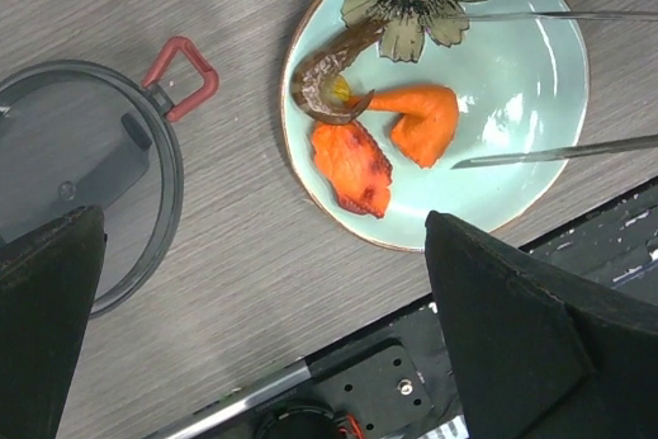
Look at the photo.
Using clock directions with 12 straight ahead, is the top lid nearer 3 o'clock or 9 o'clock for someone behind the camera facing the same way? 9 o'clock
Which way should the top lid slide to get farther from the centre of the photo, left or right? left
